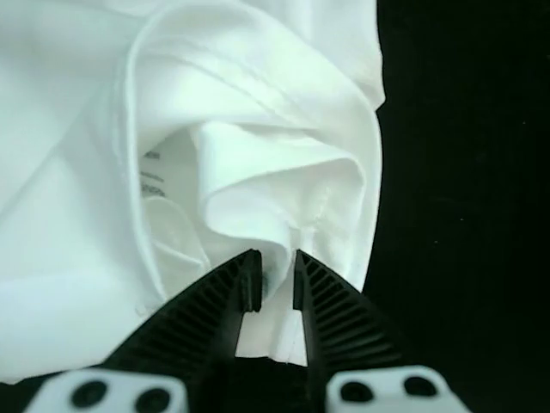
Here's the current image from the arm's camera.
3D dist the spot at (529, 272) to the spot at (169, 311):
6in.
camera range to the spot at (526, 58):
6in.
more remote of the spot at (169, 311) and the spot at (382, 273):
The spot at (382, 273).
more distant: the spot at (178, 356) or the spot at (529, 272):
The spot at (529, 272).
